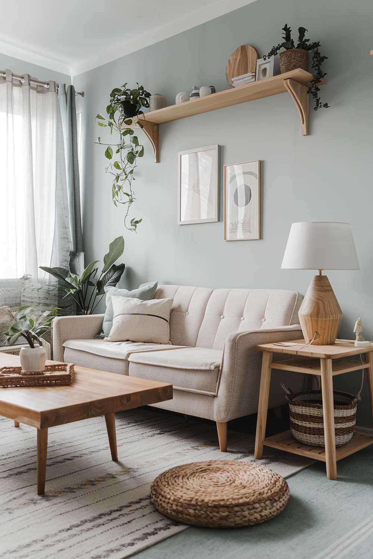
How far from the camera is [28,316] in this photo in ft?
13.3

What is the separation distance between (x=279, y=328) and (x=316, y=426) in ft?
1.88

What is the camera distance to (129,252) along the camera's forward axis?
4363mm

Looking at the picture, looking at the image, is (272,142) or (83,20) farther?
(83,20)

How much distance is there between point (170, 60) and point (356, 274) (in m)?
2.28

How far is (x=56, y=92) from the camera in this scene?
468cm

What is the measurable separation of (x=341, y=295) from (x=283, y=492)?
138 cm

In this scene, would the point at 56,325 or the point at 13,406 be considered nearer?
the point at 13,406

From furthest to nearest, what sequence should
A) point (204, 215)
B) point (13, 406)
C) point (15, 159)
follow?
point (15, 159) > point (204, 215) > point (13, 406)

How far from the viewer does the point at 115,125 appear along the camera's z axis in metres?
4.25

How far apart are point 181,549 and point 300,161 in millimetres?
2347

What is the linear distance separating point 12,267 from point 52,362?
1.72 metres

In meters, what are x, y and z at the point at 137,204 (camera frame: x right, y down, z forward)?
(-0.41, -0.63, 4.30)

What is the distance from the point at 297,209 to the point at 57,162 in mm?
2425

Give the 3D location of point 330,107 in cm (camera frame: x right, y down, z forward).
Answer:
(86, -103, 308)

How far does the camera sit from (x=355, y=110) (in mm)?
2961

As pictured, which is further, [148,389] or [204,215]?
[204,215]

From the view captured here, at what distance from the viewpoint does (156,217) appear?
4.15m

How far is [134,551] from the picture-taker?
5.42ft

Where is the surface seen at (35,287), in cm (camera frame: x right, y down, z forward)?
(-128, 7, 436)

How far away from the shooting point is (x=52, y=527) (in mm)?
1810

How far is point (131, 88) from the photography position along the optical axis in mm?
4352

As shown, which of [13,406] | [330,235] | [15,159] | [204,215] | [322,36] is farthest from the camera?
[15,159]
